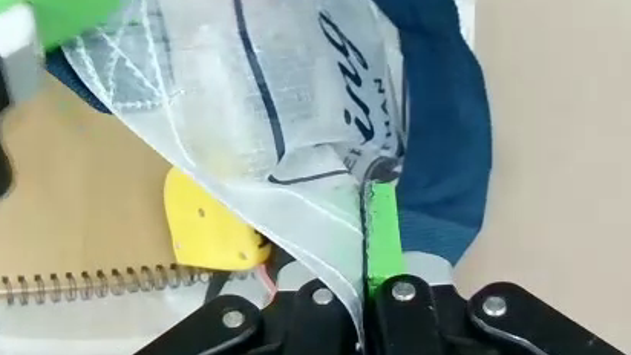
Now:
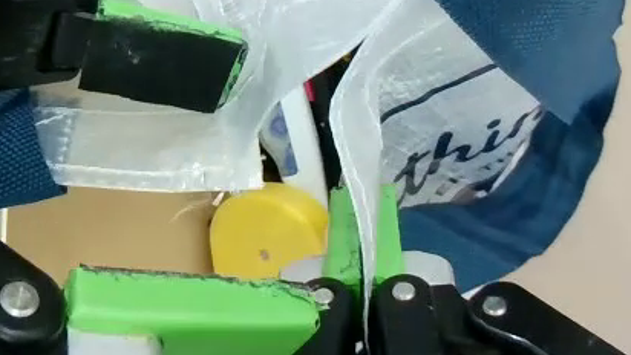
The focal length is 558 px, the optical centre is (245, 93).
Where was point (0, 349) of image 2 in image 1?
on the gripper
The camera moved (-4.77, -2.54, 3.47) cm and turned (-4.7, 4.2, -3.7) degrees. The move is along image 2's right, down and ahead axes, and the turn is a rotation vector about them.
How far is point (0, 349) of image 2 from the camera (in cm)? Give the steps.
In image 1: it moves with the camera, so can't triangulate
Estimated depth ≈ 6.0 cm
